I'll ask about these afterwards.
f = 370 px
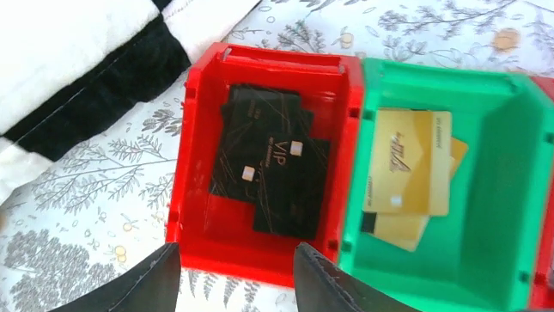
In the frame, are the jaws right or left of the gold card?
left
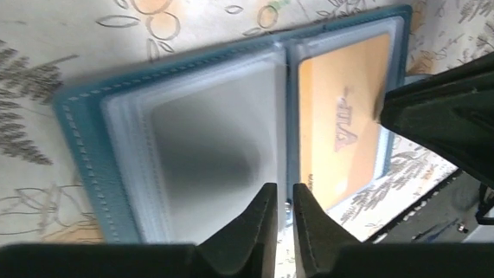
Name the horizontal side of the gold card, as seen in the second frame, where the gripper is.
left
